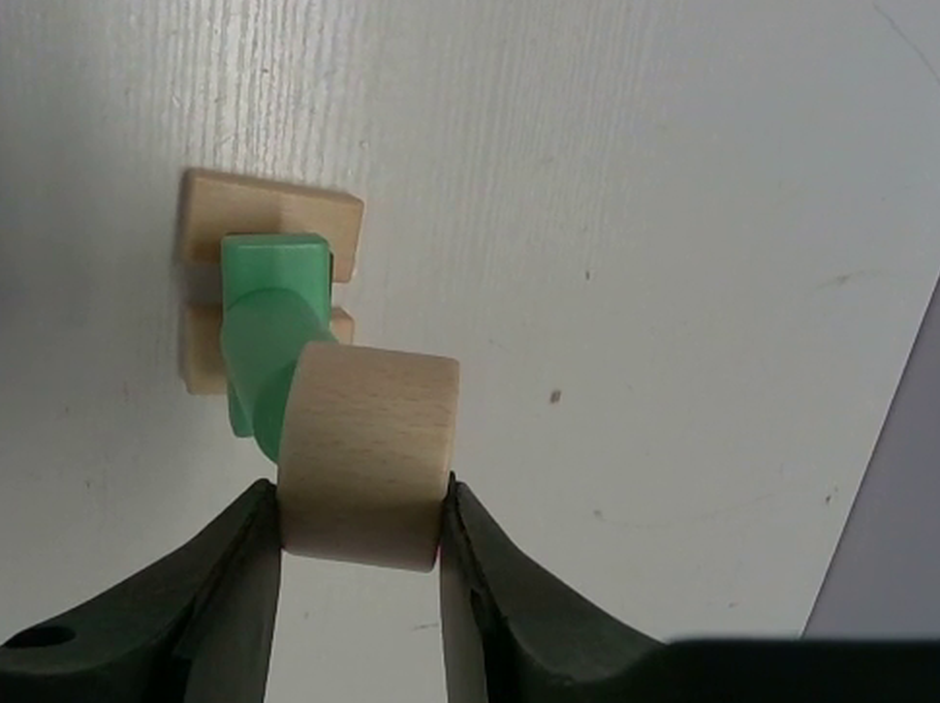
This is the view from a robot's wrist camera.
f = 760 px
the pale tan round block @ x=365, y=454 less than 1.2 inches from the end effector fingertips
yes
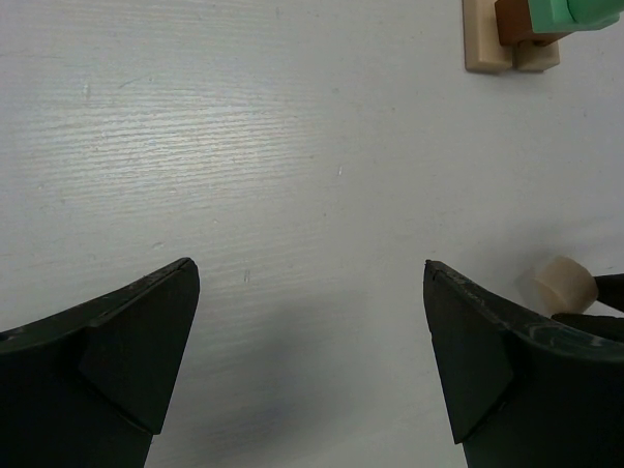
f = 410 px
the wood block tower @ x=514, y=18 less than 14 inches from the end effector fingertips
yes
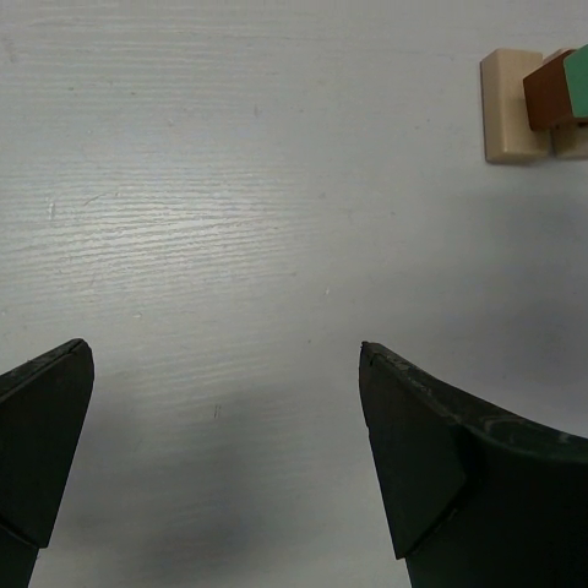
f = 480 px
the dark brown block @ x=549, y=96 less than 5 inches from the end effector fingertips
no
